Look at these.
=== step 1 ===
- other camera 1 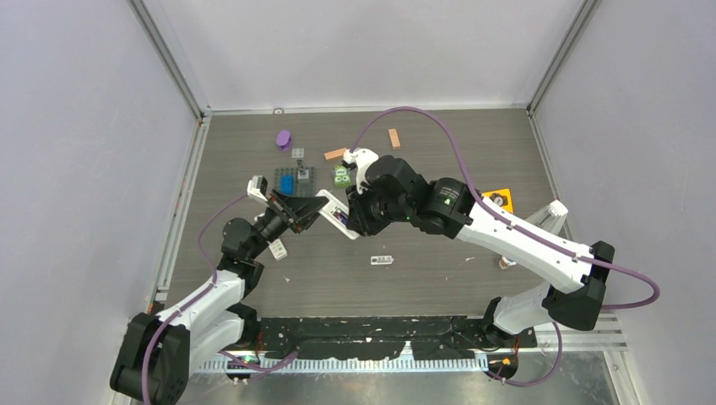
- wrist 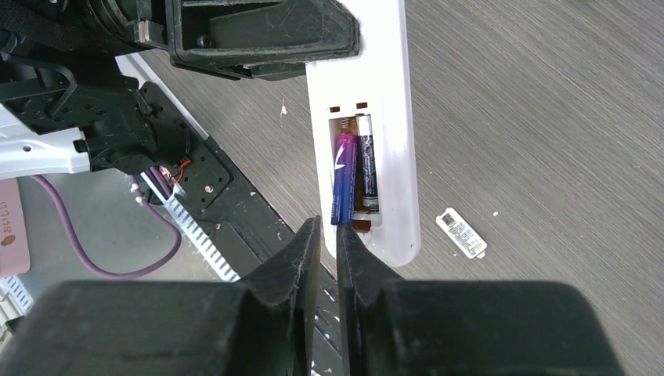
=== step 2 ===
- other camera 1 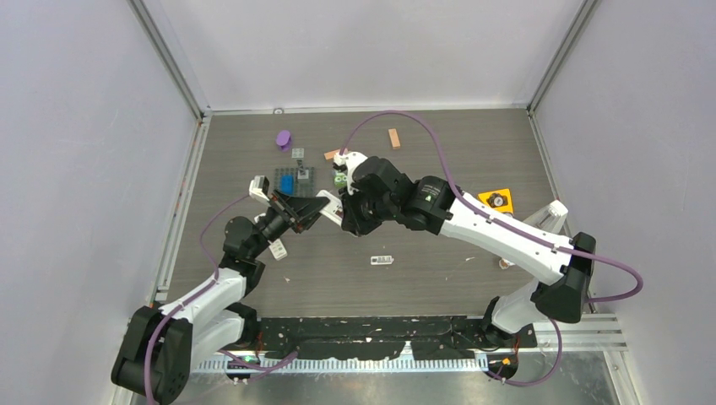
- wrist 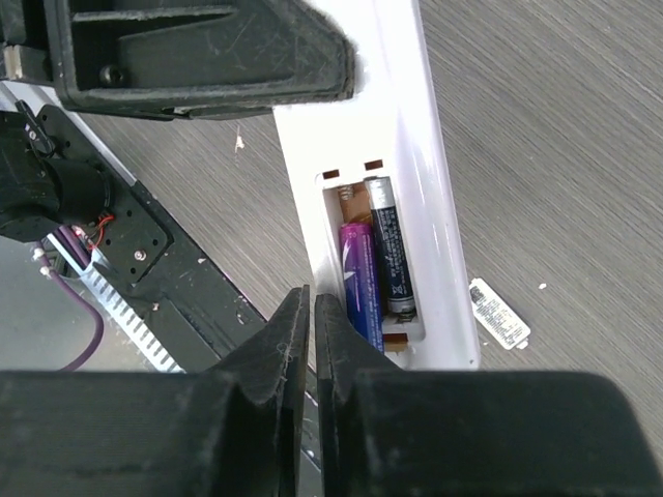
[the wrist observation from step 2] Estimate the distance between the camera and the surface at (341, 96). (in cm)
12.1 centimetres
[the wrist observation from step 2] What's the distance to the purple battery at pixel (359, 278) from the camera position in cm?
13.4 centimetres
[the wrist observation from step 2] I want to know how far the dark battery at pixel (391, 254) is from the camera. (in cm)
13.5 centimetres
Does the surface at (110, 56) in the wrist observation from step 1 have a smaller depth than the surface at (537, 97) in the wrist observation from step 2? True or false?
True
